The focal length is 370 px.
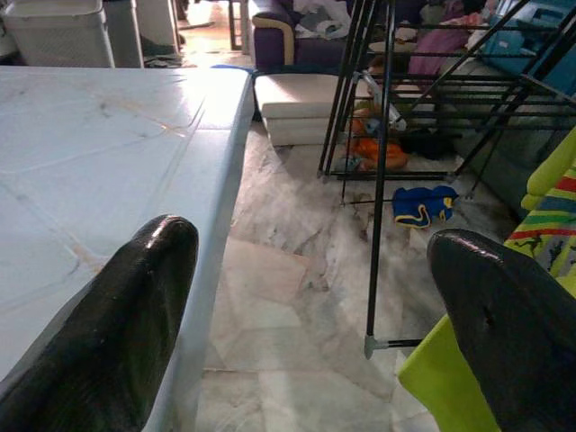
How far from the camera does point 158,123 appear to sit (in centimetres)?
28.9

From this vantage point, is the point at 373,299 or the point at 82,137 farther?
the point at 373,299

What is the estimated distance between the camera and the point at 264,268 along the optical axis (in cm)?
110.8

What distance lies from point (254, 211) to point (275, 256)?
239mm

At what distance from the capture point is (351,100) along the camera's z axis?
1.10 metres

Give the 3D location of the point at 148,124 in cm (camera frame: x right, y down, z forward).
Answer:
(-11.2, -7.2, 28.8)

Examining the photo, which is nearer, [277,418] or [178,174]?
[178,174]

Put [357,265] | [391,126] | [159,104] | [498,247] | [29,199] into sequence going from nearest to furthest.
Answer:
[498,247]
[29,199]
[159,104]
[391,126]
[357,265]

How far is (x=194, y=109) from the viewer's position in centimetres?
31.4

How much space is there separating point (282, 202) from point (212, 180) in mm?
1143

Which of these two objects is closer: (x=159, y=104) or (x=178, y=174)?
(x=178, y=174)

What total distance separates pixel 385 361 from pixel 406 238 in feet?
1.57

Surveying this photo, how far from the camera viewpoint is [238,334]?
929mm

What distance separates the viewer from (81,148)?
10.11 inches

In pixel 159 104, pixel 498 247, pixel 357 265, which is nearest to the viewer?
pixel 498 247

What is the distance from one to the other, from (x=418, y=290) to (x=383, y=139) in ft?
1.70

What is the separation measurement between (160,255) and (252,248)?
1.11 metres

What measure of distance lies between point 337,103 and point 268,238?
481 mm

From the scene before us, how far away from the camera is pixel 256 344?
911 mm

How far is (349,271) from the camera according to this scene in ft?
3.65

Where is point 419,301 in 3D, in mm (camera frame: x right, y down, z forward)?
(363, 239, 1031)

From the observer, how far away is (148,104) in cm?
32.2

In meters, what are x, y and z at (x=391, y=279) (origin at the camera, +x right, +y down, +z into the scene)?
(0.298, 0.188, 1.092)
